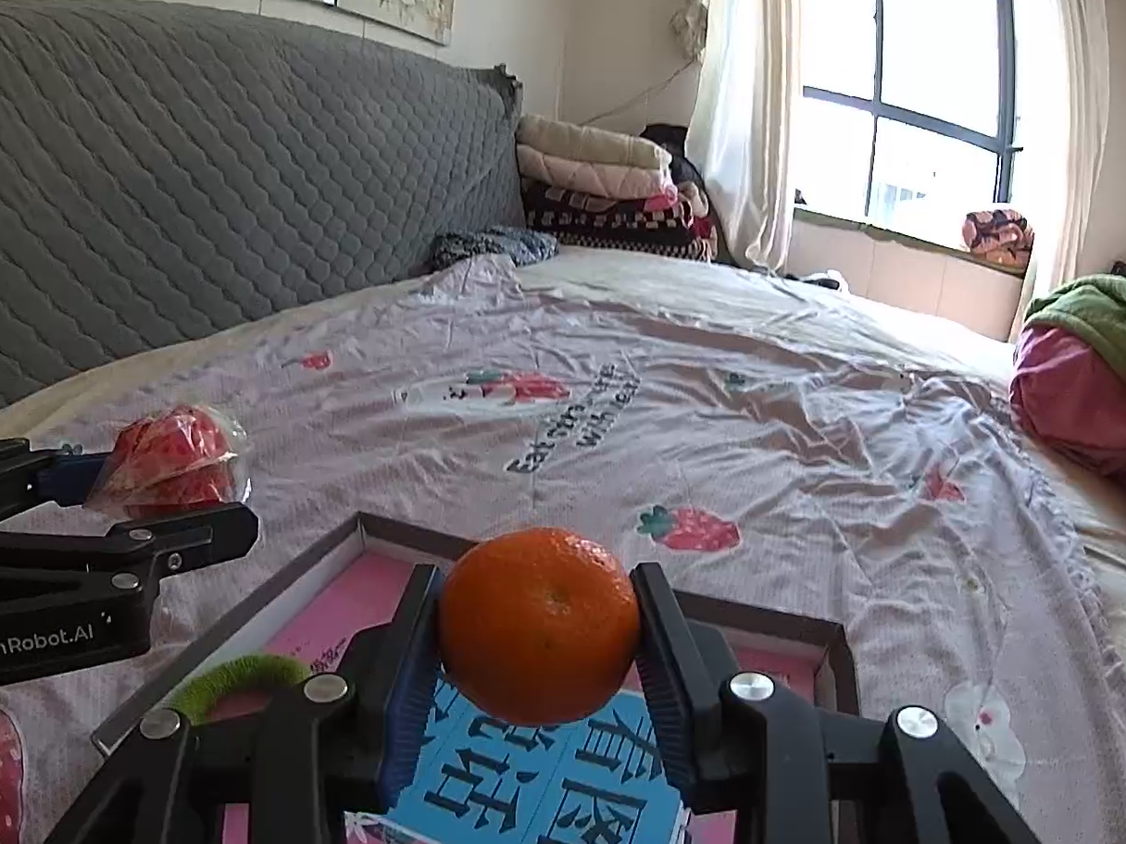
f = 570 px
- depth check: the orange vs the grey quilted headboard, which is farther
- The grey quilted headboard
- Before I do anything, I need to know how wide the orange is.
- 0.037m
